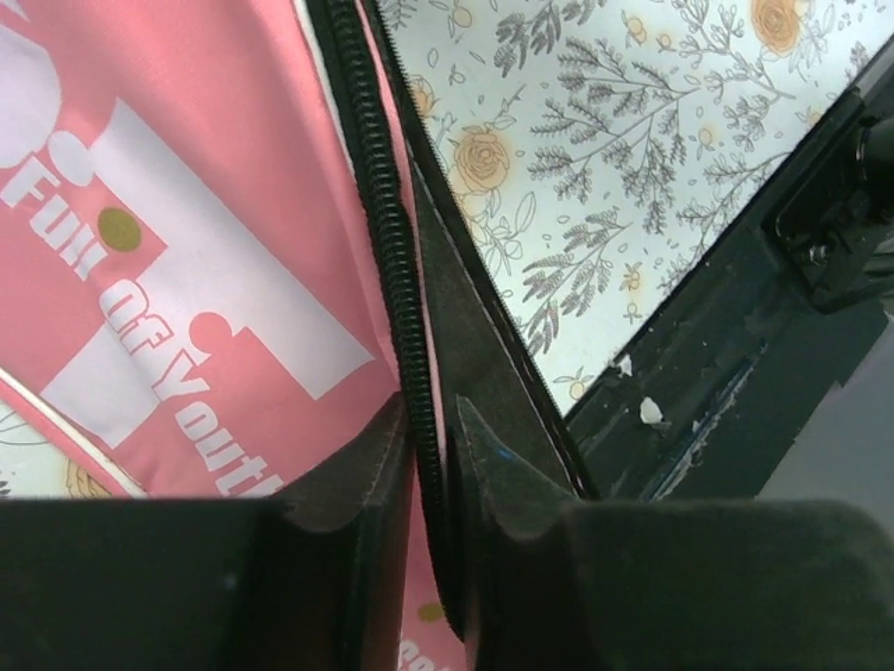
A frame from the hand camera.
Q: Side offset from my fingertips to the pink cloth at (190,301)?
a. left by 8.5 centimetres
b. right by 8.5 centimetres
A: a.
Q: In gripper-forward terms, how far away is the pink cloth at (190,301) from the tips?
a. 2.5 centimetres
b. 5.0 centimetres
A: b.
